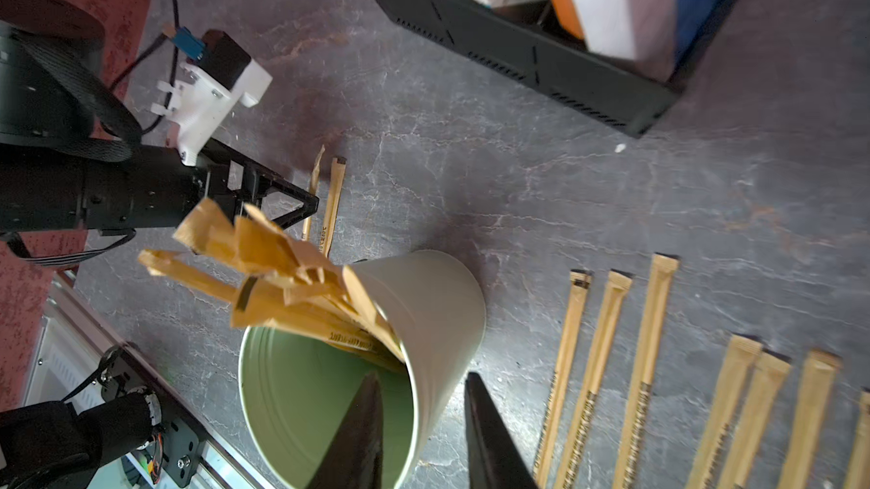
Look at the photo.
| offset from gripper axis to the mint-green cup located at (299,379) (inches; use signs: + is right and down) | -3.2, 3.8 |
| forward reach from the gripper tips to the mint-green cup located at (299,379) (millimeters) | 79 |
